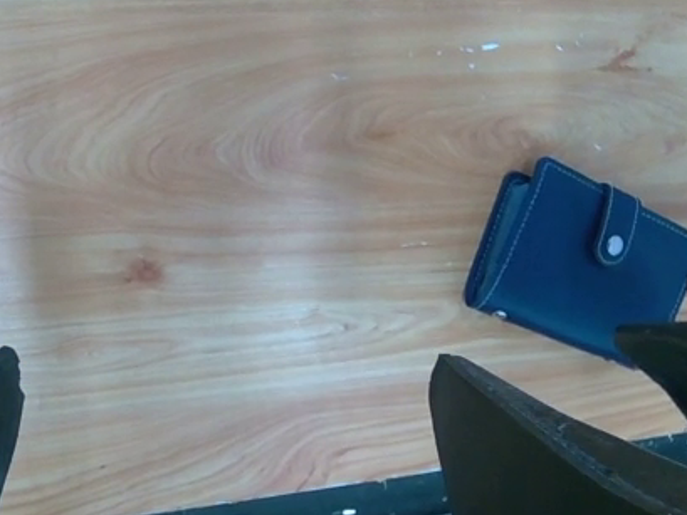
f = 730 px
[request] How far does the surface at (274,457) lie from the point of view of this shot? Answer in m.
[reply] 0.348 m
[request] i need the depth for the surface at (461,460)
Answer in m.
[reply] 0.134 m
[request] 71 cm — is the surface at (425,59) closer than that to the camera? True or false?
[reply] true
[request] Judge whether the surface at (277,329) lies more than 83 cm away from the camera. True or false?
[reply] false
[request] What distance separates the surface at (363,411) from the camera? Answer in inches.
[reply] 14.3 in
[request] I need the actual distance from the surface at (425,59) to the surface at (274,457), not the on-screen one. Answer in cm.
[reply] 20.3 cm
